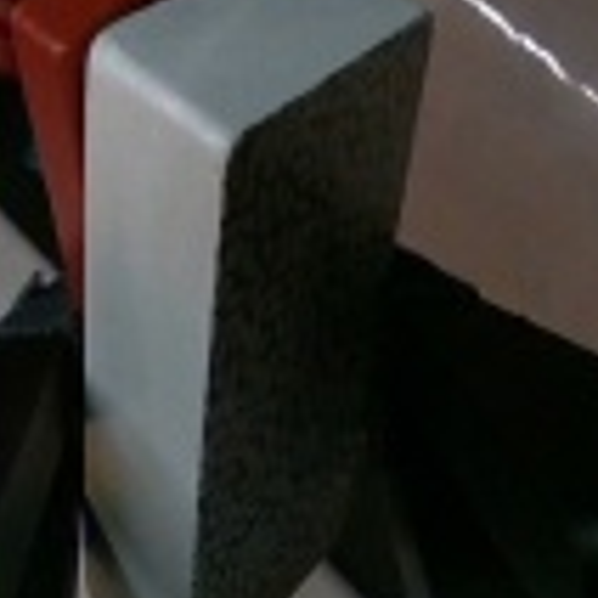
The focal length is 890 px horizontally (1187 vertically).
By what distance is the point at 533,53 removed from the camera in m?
0.23

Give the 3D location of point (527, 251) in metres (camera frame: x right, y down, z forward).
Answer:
(0.054, -0.009, 0.222)

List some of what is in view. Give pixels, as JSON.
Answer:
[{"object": "salmon sushi", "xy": [256, 279]}]

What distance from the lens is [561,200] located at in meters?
0.22

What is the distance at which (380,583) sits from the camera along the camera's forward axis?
23.7 cm

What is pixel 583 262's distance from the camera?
217 mm

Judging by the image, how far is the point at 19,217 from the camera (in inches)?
11.67

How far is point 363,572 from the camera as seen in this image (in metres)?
0.24

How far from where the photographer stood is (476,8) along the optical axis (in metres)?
0.23

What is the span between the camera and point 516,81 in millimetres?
226
